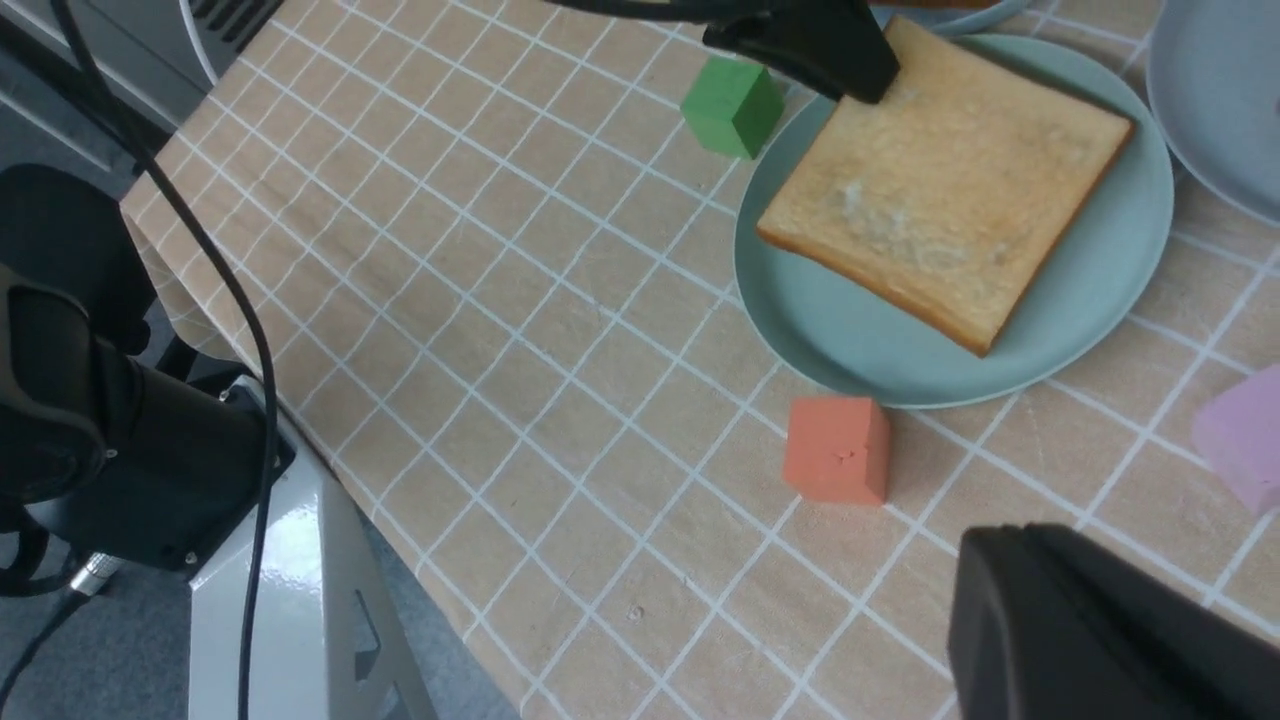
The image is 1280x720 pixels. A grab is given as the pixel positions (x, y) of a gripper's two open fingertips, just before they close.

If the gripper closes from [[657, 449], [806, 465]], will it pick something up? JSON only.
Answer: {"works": false, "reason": "finger_hits_object"}

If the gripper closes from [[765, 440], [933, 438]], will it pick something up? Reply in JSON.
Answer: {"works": true}

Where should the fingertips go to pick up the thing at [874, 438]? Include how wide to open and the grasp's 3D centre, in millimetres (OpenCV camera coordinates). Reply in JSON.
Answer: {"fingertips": [[779, 457], [913, 462]], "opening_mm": 57, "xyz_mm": [79, 36, 387]}

